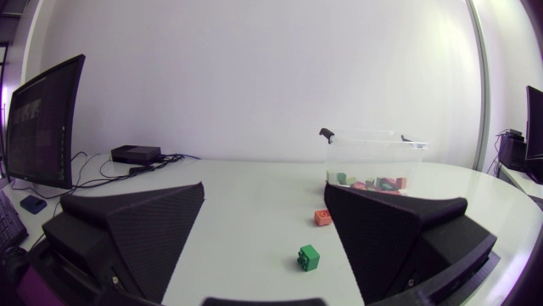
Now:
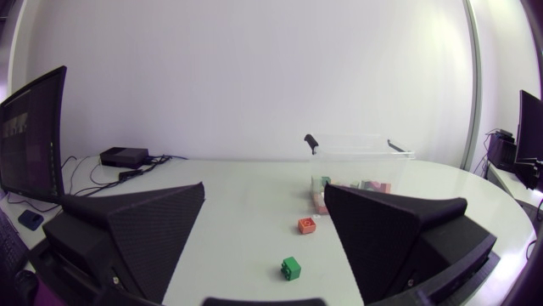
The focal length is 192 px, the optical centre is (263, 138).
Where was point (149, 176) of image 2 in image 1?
[160, 172]
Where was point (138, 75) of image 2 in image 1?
[153, 74]
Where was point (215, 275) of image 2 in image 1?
[225, 265]
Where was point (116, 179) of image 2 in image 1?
[126, 173]
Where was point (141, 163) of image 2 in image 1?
[152, 160]
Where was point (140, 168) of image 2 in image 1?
[151, 165]
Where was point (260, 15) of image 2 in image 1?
[274, 18]
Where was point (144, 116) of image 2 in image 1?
[158, 115]
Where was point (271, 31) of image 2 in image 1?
[285, 33]
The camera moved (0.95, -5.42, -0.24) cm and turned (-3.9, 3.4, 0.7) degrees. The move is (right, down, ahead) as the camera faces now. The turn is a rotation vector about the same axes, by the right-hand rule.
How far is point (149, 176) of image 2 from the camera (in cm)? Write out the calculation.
Match in image 1: (160, 172)
Lens distortion: too large to triangulate
Estimated depth ≈ 62.9 cm
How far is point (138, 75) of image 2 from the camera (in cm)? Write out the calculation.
Match in image 1: (153, 74)
Lens distortion: too large to triangulate
Estimated depth ≈ 72.0 cm
